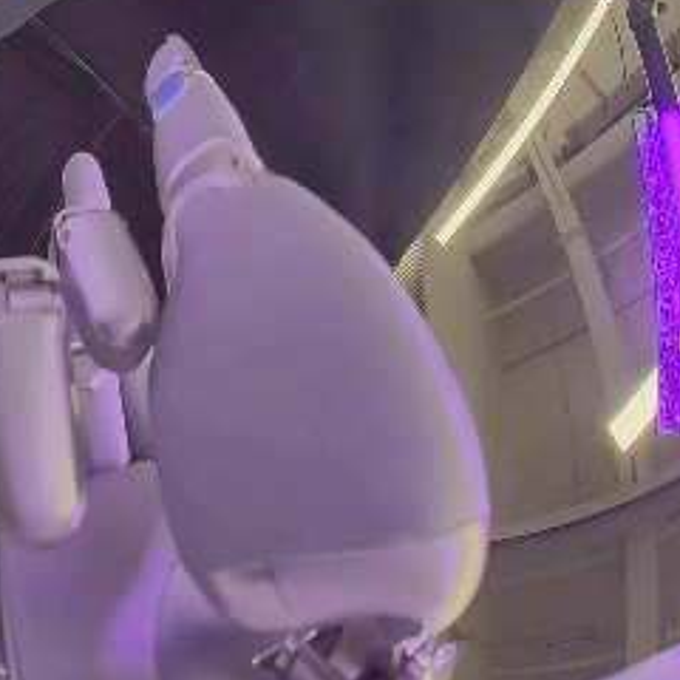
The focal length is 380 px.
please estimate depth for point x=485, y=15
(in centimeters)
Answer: The camera is 97.2 centimeters from point x=485, y=15.
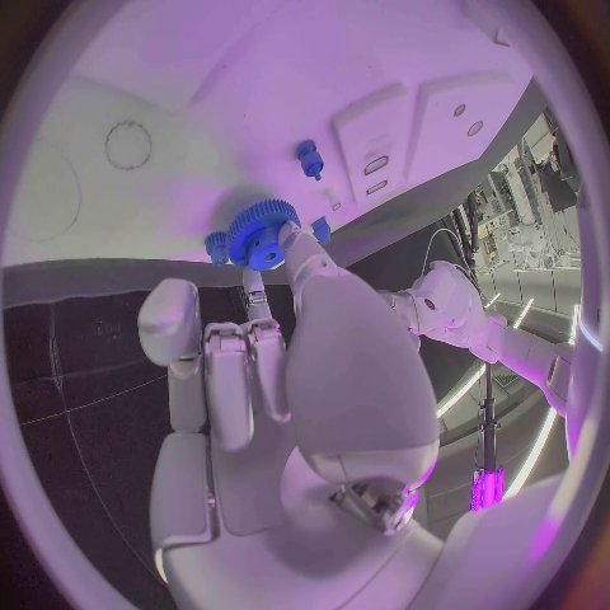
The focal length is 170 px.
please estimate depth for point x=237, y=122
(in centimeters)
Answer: The camera is 6.2 centimeters from point x=237, y=122.
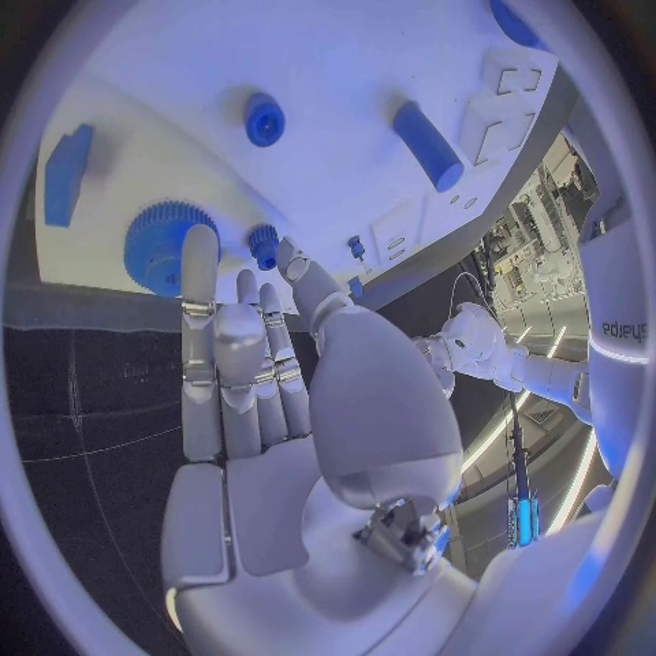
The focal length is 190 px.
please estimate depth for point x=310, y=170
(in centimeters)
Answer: The camera is 8.3 centimeters from point x=310, y=170.
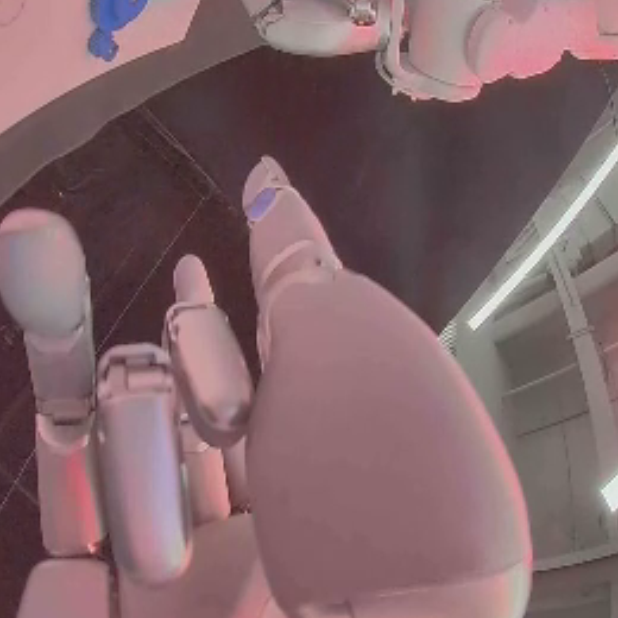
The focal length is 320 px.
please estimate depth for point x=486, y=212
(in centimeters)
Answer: The camera is 107.2 centimeters from point x=486, y=212.
